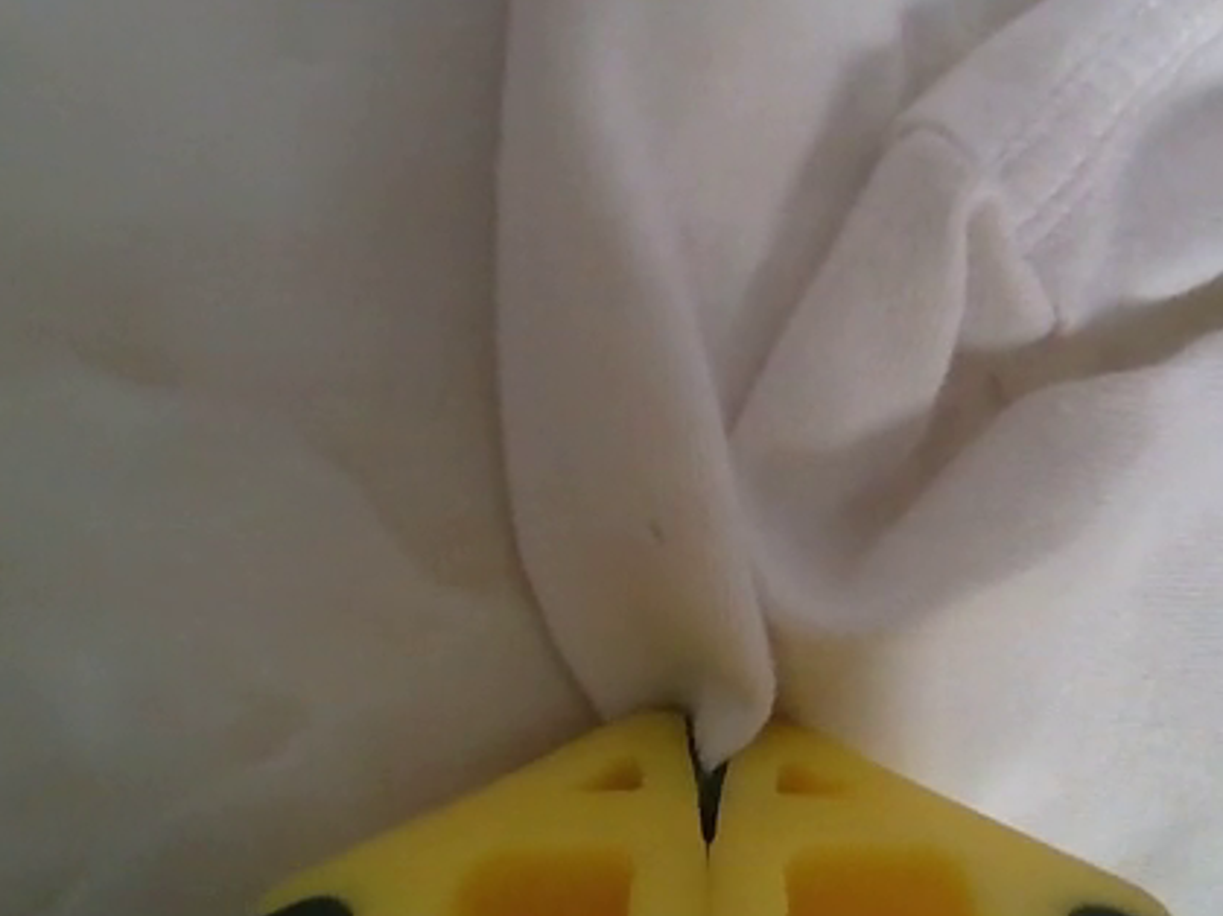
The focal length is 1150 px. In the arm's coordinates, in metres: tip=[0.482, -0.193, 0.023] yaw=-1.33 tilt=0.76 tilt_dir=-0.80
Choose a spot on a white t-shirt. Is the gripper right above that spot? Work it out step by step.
White t-shirt: at (1101, 237)
Where the gripper would land: (677, 762)
Error right in the picture ≈ 0.051 m
Error up in the picture ≈ 0.045 m
Picture right, in the arm's axes = (cos(yaw), sin(yaw)) = (cos(-1.33), sin(-1.33)) = (0.238, -0.971)
Picture up, in the arm's axes = (-sin(yaw), cos(yaw)) = (0.971, 0.238)
Move = error right * picture right + error up * picture up = 0.051 * (0.238, -0.971) + 0.045 * (0.971, 0.238) = (0.056, -0.039) m
Target = tip + move = (0.482, -0.193) + (0.056, -0.039) = (0.538, -0.232) m
Length of the move = sqrt(0.056^2 + (-0.039)^2) = 0.068 m
Lined up (within 0.02 m)? 0.068 >= 0.02, so no
